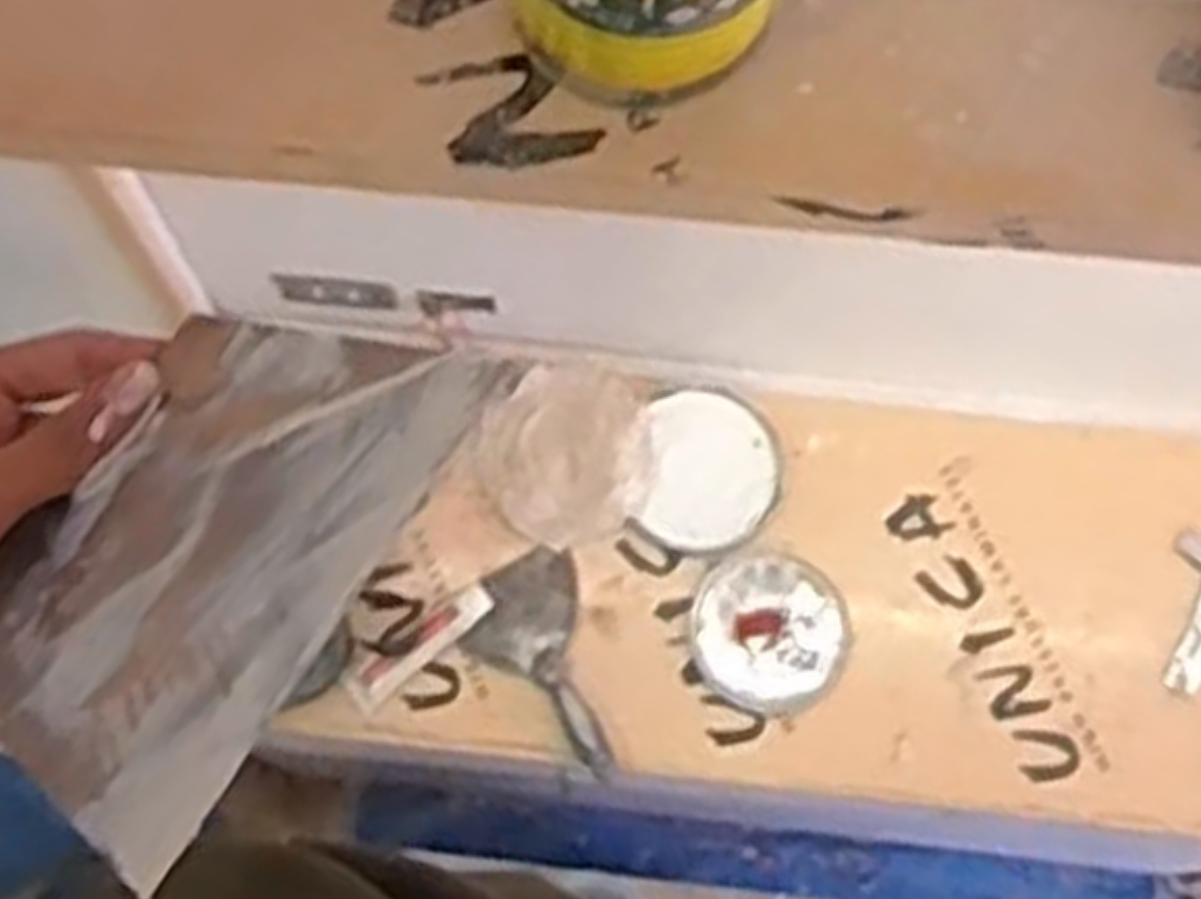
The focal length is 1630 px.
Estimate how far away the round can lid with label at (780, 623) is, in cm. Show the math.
Edge pixels: (769, 550), (769, 717)
Physical size ≈ 16.5 cm
Size in the image = 717 - 550 = 167 px
Depth = focal length · physical size / size in the image = 1630 · 16.5 / 167 = 161.0 cm
